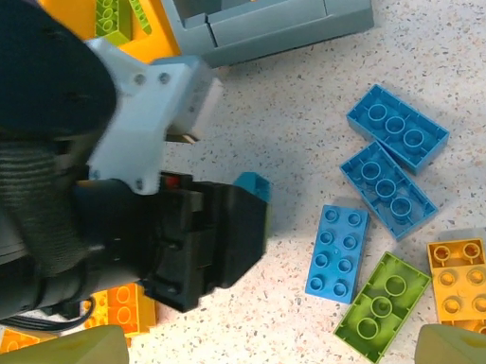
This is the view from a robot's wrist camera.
**Could you tell me whether the small green square at (382, 306) would fit into a gap 68 mm wide?
(A) Yes
(B) No**
(A) Yes

**So how far away from us is the small green square at (382, 306) in this picture?
(A) 136 mm
(B) 233 mm**
(B) 233 mm

**Report the longest visible dimension of the small green square at (382, 306).
(A) 121 mm
(B) 62 mm**
(B) 62 mm

